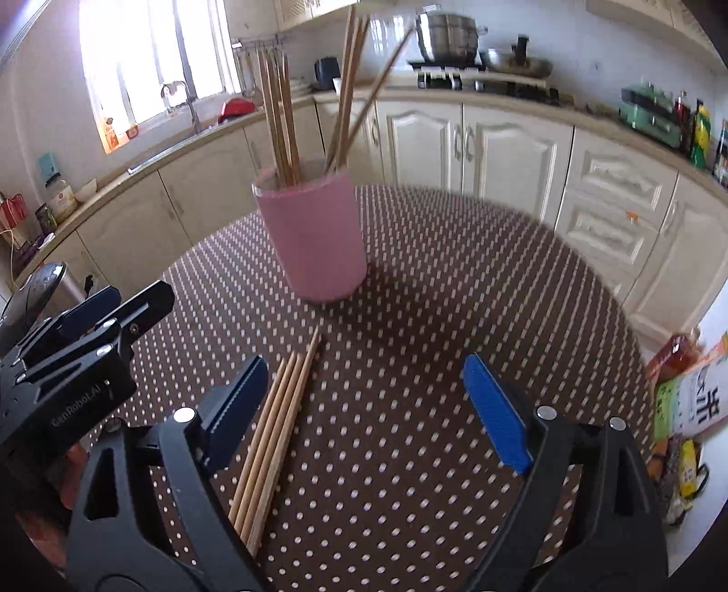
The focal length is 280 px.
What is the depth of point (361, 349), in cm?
20.9
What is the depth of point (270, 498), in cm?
12.7
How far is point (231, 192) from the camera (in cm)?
113.5
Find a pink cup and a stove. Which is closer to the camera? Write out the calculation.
Pink cup: at (312, 218), depth: about 19.7 cm
Stove: at (448, 77), depth: about 92.7 cm
Comparison: 19.7 < 92.7
Closer to the camera: pink cup
